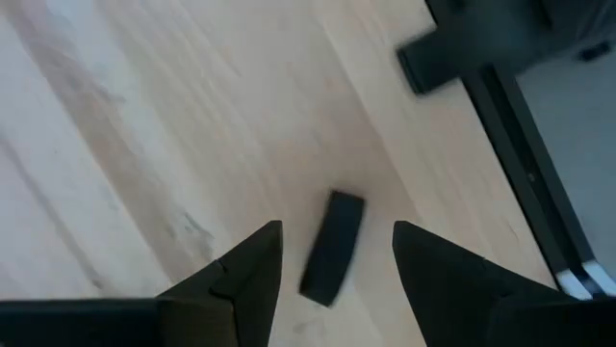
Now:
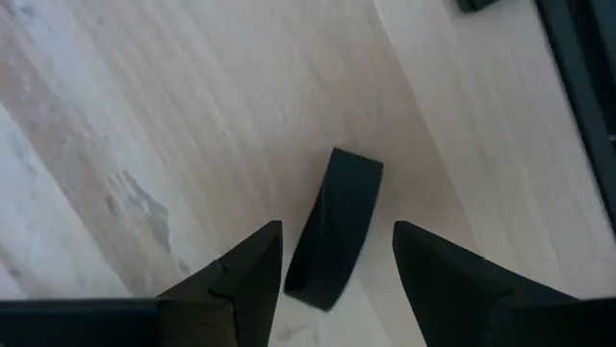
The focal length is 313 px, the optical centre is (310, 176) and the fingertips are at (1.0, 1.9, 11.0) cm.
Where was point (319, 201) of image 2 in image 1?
[321, 229]
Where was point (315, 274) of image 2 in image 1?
[317, 277]
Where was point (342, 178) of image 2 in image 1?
[336, 209]
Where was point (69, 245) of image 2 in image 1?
[139, 261]
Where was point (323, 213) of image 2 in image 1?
[324, 235]
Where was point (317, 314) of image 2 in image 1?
[323, 311]
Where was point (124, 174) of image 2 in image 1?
[182, 211]
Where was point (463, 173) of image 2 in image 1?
[425, 205]
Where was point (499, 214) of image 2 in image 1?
[454, 233]
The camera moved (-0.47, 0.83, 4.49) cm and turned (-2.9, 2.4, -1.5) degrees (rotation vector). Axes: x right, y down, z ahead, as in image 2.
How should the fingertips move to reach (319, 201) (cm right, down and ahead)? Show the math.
Same point in image 1: (321, 229)
Lens distortion: small
Corrected for the turn = (321, 229) rotated by (2.9, -2.4, 1.5) degrees = (307, 213)
Disparity in x = 307 - 319 = -12 px
Pixels from centre = 307 - 310 = -3 px
Depth = (focal length * move right - pixels from centre * move ahead) / disparity = (313 * (-0.47) - (-3) * 4.49) / (-12) = (-147.11 - (-13.47)) / (-12) = -133.64 / (-12) = 11.1 cm
Right of the camera = (x - centre x) * depth / focal length = (319 - 310) * 11.1 / 313 = 0.3 cm
Down from the camera = (y - centre y) * depth / focal length = (201 - 176) * 11.1 / 313 = 0.9 cm
From the fingertips = (right, down, depth) - fingertips = (0.3, 0.9, 11.1) - (1.0, 1.9, 11.0) = (-0.7, -1.0, 0.1) cm
Between the fingers? maybe
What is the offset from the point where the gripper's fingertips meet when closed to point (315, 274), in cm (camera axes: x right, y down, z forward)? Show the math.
Same point in image 1: (317, 277)
Lens distortion: small, but the shift is too small to rely on once the turn is undone
Estimated depth ~ 10.9 cm
Right of the camera = (x - centre x) * depth / focal length = (315 - 310) * 10.9 / 313 = 0.2 cm
Down from the camera = (y - centre y) * depth / focal length = (274 - 176) * 10.9 / 313 = 3.4 cm
From the fingertips = (right, down, depth) - fingertips = (0.2, 3.4, 10.9) - (1.0, 1.9, 11.0) = (-0.8, 1.5, -0.1) cm
Between the fingers? maybe
